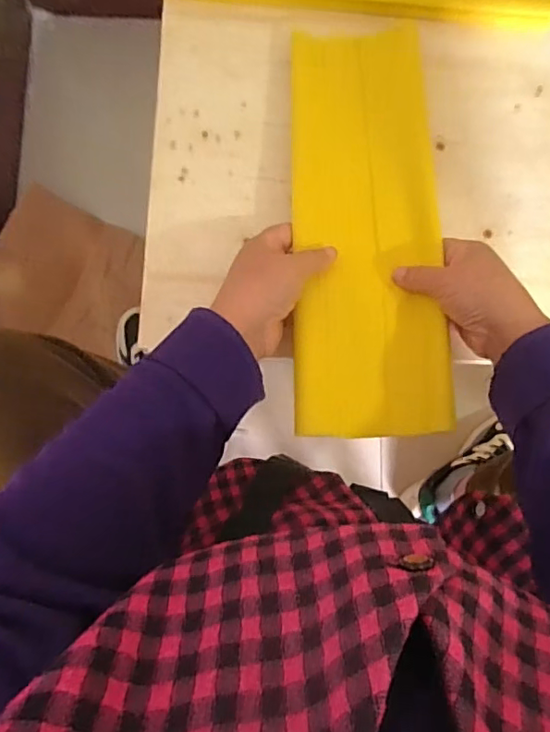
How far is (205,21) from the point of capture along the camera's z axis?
527 millimetres

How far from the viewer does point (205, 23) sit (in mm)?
528

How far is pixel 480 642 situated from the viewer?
20.9 cm

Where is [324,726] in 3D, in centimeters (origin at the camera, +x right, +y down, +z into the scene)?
(1.7, 11.5, 16.9)

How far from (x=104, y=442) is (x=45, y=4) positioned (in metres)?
0.988

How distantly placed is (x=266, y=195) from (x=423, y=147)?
0.140 metres

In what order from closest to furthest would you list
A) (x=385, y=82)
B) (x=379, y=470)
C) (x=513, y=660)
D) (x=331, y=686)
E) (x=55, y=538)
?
(x=331, y=686) → (x=513, y=660) → (x=55, y=538) → (x=385, y=82) → (x=379, y=470)

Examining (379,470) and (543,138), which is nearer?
(543,138)

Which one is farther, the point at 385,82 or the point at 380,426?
the point at 385,82

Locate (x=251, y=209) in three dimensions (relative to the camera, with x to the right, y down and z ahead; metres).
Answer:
(-0.017, -0.137, 0.495)

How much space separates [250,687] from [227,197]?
404 millimetres

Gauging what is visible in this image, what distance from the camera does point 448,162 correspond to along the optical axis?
0.493 metres

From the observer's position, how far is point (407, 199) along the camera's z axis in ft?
1.493

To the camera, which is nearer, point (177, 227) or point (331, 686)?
point (331, 686)

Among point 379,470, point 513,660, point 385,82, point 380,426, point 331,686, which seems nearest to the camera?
point 331,686

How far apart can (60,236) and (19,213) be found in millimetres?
64

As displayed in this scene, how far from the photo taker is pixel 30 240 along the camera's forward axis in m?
0.883

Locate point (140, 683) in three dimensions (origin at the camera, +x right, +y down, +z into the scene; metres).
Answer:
(-0.047, 0.115, 0.199)

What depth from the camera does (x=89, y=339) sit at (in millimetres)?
822

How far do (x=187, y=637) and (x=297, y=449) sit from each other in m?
0.637

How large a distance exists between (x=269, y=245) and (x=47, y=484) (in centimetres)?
23.2

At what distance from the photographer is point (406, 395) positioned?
1.364ft

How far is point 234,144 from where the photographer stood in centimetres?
50.7
